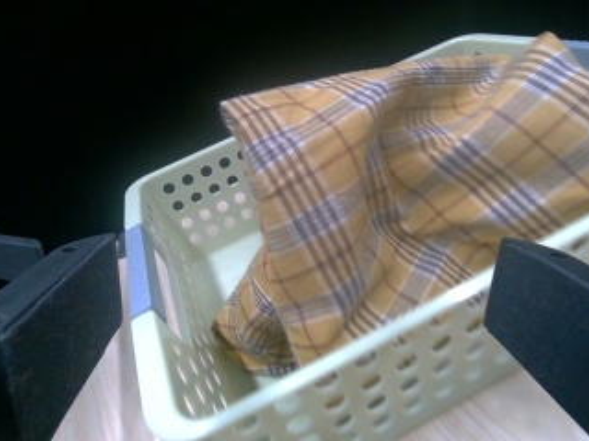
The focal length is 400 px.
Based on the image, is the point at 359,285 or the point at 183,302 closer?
the point at 359,285

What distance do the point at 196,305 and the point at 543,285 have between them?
0.696ft

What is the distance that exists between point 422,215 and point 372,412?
3.44 inches

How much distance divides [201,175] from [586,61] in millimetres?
255

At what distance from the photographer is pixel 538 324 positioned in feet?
0.246

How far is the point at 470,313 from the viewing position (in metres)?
0.150

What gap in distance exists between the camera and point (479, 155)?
0.172 meters

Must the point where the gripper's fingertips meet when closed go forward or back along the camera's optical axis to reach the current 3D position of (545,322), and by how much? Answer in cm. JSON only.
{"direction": "back", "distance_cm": 3.9}

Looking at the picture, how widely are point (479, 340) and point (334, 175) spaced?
89 millimetres

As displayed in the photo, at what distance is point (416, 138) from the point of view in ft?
0.614

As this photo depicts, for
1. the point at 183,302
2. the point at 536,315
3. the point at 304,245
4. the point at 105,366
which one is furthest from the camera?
the point at 105,366

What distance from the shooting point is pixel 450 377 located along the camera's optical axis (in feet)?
0.556

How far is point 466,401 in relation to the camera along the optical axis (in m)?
0.187

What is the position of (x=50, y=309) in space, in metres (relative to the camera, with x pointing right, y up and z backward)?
(-0.038, -0.014, -0.059)

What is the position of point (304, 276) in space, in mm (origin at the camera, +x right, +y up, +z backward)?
(3, -21, -150)

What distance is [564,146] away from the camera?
16.3 cm

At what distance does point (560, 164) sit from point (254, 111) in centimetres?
12.2

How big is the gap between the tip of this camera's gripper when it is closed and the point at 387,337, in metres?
0.043

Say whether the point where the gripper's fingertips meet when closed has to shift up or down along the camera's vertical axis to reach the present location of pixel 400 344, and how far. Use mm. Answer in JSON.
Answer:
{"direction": "down", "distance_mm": 35}

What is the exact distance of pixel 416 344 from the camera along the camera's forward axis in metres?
0.145

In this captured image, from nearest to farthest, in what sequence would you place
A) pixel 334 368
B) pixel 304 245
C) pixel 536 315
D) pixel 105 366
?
1. pixel 536 315
2. pixel 334 368
3. pixel 304 245
4. pixel 105 366

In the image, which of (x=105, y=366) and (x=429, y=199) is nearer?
(x=429, y=199)

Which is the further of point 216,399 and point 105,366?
point 105,366

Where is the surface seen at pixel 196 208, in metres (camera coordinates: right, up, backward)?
(-0.076, 0.009, -0.302)

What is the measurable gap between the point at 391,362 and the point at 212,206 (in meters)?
0.198

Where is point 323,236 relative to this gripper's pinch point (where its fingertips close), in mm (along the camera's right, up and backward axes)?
(10, 3, -33)

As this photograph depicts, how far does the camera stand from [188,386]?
5.83 inches
